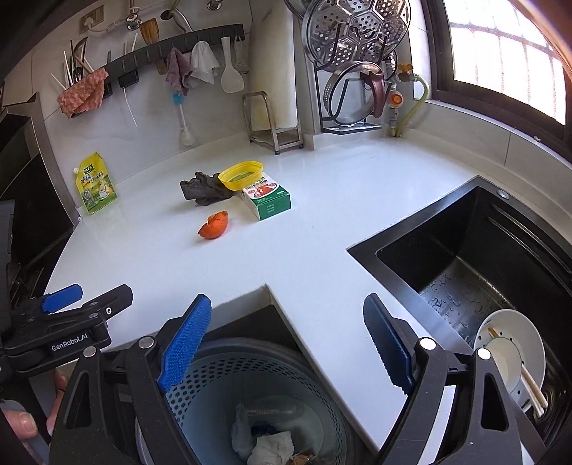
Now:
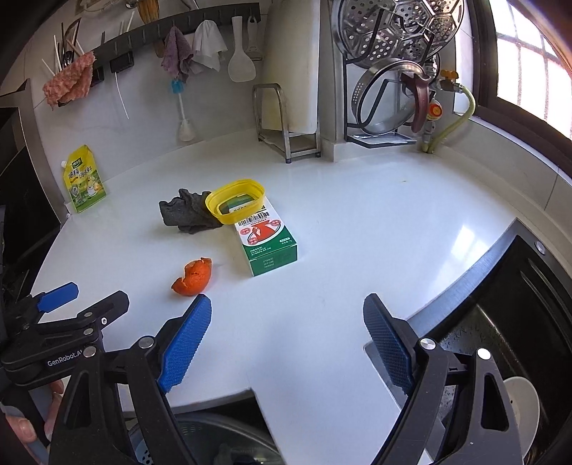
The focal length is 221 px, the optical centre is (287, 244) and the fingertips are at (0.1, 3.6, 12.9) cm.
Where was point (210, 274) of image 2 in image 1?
[227, 222]
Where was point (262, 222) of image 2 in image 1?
[263, 185]
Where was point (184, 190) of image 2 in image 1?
[199, 172]
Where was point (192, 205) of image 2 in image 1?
[207, 182]
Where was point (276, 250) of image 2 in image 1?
[275, 198]
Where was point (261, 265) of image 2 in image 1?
[265, 210]
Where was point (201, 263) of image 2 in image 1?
[220, 213]
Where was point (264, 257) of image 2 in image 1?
[267, 203]
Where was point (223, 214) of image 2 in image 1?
[233, 184]
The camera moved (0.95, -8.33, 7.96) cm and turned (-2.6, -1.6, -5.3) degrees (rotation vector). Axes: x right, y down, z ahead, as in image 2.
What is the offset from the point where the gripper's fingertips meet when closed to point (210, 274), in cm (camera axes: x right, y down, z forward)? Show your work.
Same point in image 1: (227, 222)
Lens distortion: small
With the camera's turn undone = (227, 222) rotated by (2.6, 1.6, 5.3) degrees = (236, 207)
Shift in y = 207 - 274 = -67 px
Pixels from centre = 207 - 244 = -37 px
Depth = (focal length × move down - pixels from centre × move ahead) / shift = (221 × (-8.33) - (-37) × 7.96) / (-67) = (-1840.93 - (-294.52)) / (-67) = -1546.41 / (-67) = 23.1 cm
Right of the camera ≈ -8.4 cm
Down from the camera ≈ 3.3 cm
Offset = (right, down, depth) - fingertips = (-8.4, 3.3, 23.1) - (0.1, 3.6, 12.9) = (-8.5, -0.3, 10.2) cm
Between the fingers? no
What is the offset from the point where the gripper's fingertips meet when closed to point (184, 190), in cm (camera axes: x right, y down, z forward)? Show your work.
Same point in image 1: (199, 172)
Lens distortion: too large to triangulate
Depth ≈ 27.7 cm
Right of the camera ≈ -14.3 cm
Down from the camera ≈ -7.5 cm
Offset = (right, down, depth) - fingertips = (-14.3, -7.5, 27.7) - (0.1, 3.6, 12.9) = (-14.4, -11.1, 14.8) cm
Between the fingers? no
